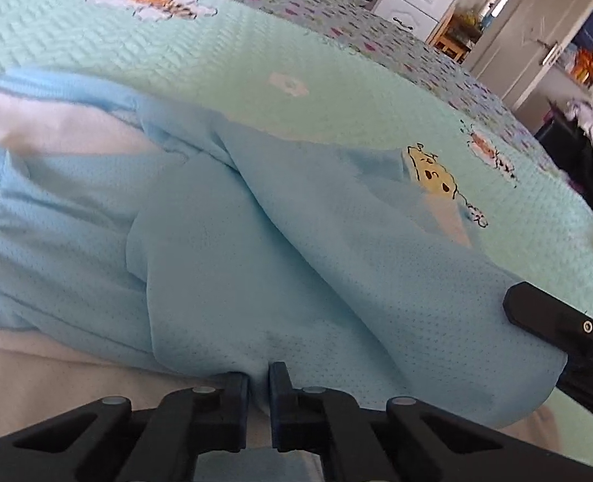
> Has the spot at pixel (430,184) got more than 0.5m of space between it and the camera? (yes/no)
no
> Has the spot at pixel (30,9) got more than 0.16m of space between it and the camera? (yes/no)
yes
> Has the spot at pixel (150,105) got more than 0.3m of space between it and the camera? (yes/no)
no
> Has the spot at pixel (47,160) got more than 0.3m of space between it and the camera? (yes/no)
no
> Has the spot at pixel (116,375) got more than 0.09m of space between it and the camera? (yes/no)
yes
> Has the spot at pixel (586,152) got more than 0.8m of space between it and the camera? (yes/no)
yes
